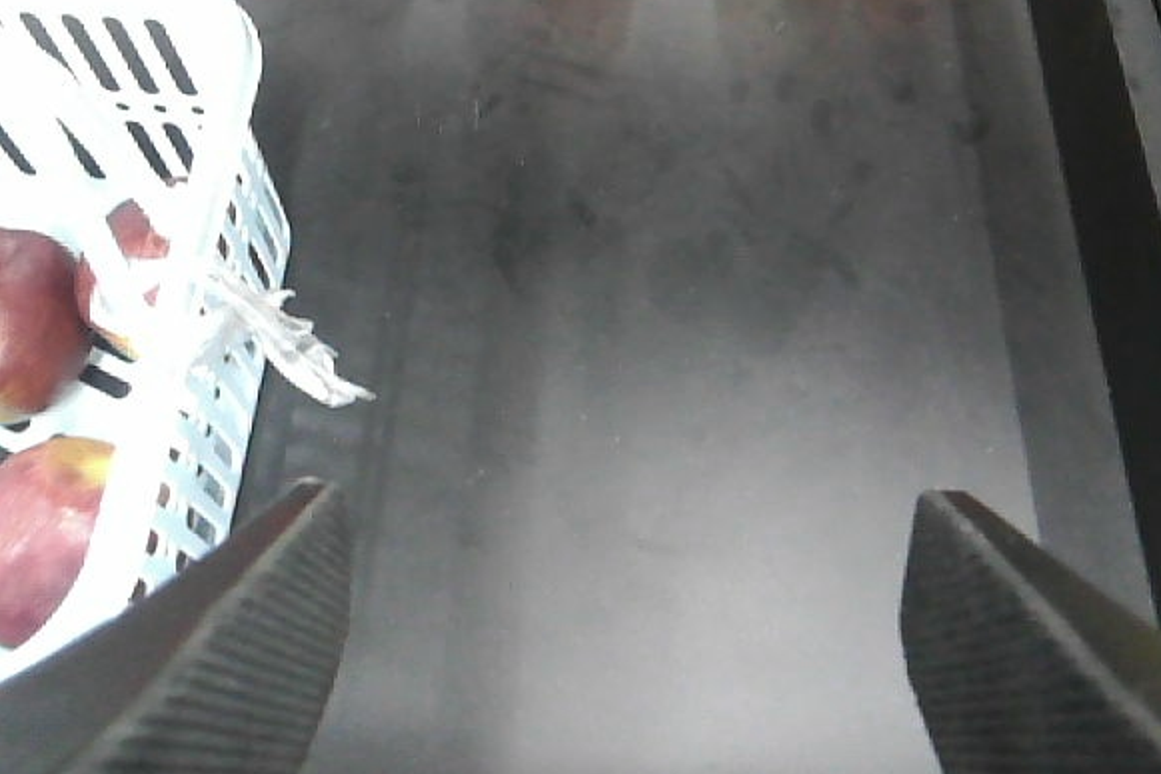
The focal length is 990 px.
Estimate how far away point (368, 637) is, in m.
0.422
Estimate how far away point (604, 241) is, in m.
0.511
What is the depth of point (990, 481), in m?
0.462
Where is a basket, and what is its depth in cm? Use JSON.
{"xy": [168, 97], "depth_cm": 43.5}
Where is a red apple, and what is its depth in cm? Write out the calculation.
Position in the image: (44, 341)
Endpoints: (43, 234), (43, 408)
Span in pixels = 408 - 234 = 174 px
True span ≈ 7.5 cm
Depth = focal length × true span / span in pixels = 990 × 7.5 / 174 = 42.7 cm
